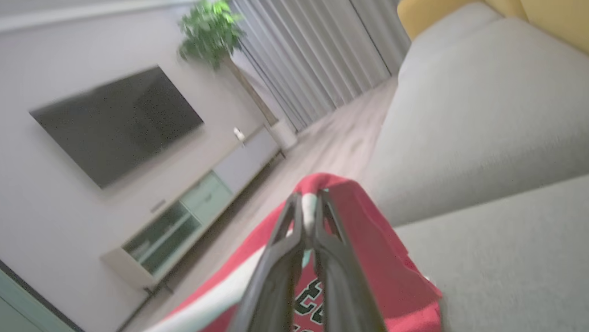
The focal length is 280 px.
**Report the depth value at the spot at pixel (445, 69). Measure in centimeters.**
100.3 centimeters from the camera.

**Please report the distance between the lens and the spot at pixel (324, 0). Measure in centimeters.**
339.5 centimeters, roughly.

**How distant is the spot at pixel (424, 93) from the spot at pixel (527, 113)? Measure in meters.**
Just about 0.462 meters.

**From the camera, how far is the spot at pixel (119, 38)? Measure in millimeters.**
The camera is 2847 millimeters from the spot at pixel (119, 38).

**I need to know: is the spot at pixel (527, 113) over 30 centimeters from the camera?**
yes

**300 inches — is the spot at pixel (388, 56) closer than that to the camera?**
yes

